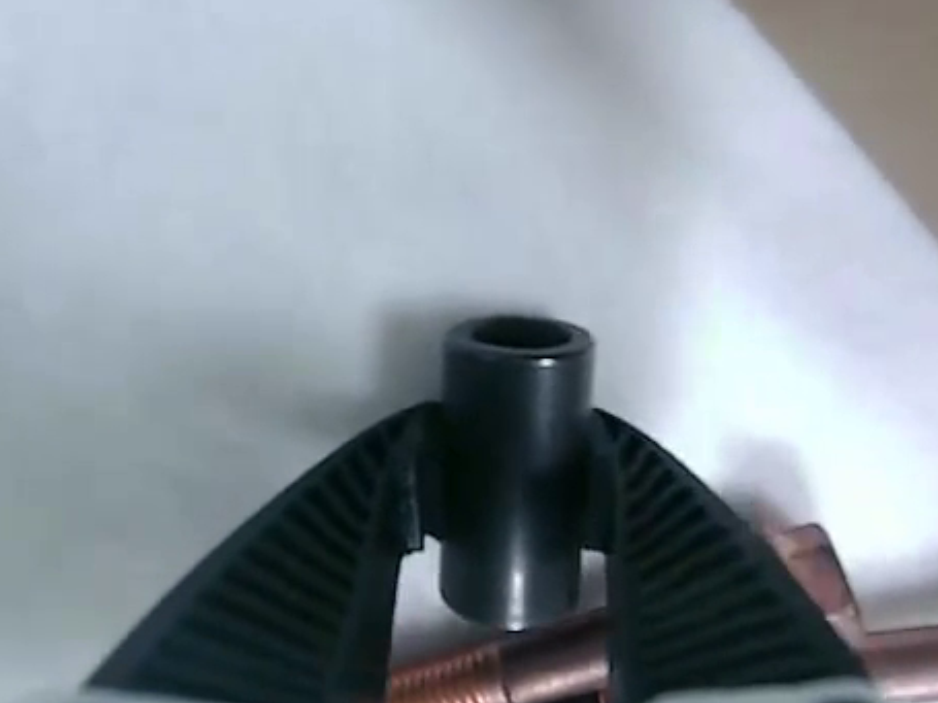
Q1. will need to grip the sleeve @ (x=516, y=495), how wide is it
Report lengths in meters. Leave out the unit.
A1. 0.020

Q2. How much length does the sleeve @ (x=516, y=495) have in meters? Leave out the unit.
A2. 0.043

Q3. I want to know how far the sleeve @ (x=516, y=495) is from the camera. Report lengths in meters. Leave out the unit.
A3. 0.122

